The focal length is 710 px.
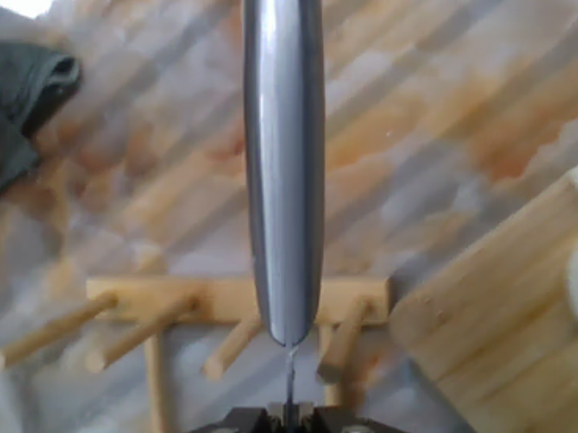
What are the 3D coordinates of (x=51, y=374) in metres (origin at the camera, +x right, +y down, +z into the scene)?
(-0.133, 0.088, 0.401)

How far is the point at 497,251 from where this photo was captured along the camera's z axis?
0.317m

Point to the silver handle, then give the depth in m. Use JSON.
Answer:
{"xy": [278, 134], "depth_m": 0.144}

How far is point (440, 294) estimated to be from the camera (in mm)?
326

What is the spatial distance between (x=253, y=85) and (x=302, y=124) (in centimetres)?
1.3

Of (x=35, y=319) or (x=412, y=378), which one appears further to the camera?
(x=35, y=319)

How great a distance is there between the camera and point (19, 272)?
39.7cm

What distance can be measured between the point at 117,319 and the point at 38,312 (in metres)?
0.057

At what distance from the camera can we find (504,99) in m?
0.323

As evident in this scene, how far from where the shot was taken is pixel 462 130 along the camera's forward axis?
33.0 cm

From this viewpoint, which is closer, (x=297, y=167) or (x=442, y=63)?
(x=297, y=167)

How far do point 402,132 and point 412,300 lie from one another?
80 millimetres

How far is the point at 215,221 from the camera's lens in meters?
0.365

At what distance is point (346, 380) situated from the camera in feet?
1.180

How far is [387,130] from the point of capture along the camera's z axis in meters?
0.338

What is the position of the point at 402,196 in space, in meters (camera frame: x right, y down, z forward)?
(0.055, -0.009, 0.340)

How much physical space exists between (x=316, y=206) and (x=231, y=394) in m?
0.248

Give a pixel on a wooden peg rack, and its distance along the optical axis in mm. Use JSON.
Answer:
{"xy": [220, 311], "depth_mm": 357}
